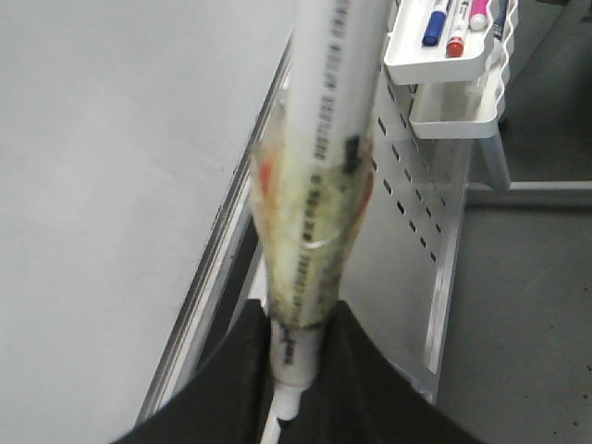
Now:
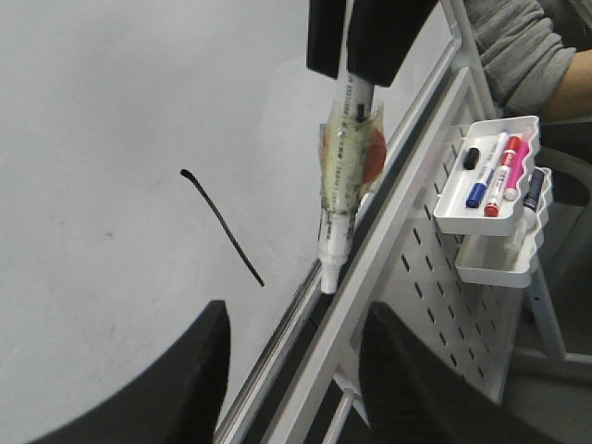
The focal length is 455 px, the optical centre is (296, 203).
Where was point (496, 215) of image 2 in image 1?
[461, 55]
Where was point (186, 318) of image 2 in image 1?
[23, 326]
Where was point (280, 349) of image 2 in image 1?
[203, 304]
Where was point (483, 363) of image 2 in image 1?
[439, 218]
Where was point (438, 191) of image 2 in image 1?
[389, 30]
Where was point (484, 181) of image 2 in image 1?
[443, 8]
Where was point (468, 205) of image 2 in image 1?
[425, 44]
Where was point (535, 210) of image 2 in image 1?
[501, 39]
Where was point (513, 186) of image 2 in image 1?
[482, 11]
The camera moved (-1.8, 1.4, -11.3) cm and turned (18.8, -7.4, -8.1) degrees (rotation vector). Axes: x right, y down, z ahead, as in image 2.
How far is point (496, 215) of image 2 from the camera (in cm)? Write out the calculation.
Match in image 1: (461, 55)
Lens distortion: small
Without the rotation = (461, 55) rotated by (-18.8, 7.4, 8.1) degrees = (532, 234)
Parallax in x = 532 - 496 = 36 px
Pixels from centre = 532 - 296 = 236 px
Depth = (focal length * move right - pixels from centre * move ahead) / parallax = (455 * (-1.8) - 236 * (-11.3)) / 36 = (-819 - (-2666.8)) / 36 = 1847.8 / 36 = 51.3 cm
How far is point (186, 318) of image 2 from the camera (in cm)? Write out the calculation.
Match in image 1: (23, 326)
Lens distortion: small
Without the rotation = (23, 326) rotated by (-18.8, 7.4, 8.1) degrees = (41, 450)
Parallax in x = 41 - 186 = -145 px
Pixels from centre = 41 - 296 = -255 px
Depth = (focal length * move right - pixels from centre * move ahead) / parallax = (455 * (-1.8) - (-255) * (-11.3)) / (-145) = (-819 - 2881.5) / (-145) = -3700.5 / (-145) = 25.5 cm
